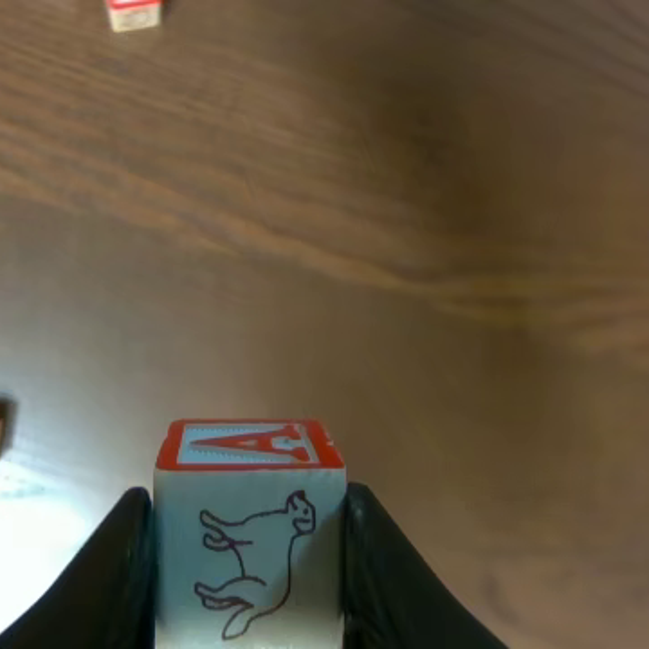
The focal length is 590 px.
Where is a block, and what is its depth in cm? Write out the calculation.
Position in the image: (249, 475)
Opposite edges: (157, 534), (341, 534)
Span in the image = 341 − 157 = 184 px
True span ≈ 2.7 cm
Depth = focal length × true span ÷ span in the image = 590 × 2.7 ÷ 184 = 8.7 cm
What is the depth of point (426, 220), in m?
0.405
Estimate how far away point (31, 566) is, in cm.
37.8
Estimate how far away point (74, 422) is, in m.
0.377
